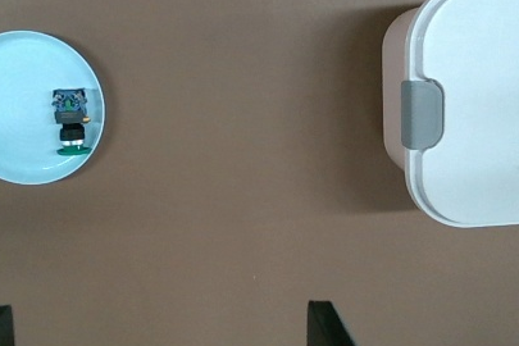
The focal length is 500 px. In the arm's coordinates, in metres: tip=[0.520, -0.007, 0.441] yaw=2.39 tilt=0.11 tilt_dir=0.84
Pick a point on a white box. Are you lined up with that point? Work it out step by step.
White box: pixel (499, 65)
Going straight down, the gripper lands at: (185, 100)
Offset right in the picture ≈ 0.288 m
Offset up in the picture ≈ 0.050 m
Picture right, in the arm's axes = (cos(yaw), sin(yaw)) = (cos(2.39), sin(2.39)) = (-0.731, 0.683)
Picture up, in the arm's axes = (-sin(yaw), cos(yaw)) = (-0.683, -0.731)
Move = offset right × picture right + offset up × picture up = 0.288 × (-0.731, 0.683) + 0.050 × (-0.683, -0.731) = (-0.245, 0.160) m
Target = tip + move = (0.520, -0.007) + (-0.245, 0.160) = (0.275, 0.153) m
Distance to move = √((-0.245)² + 0.160²) = 0.293 m
Lined up (within 0.02 m)? 0.293 ≥ 0.02, so no
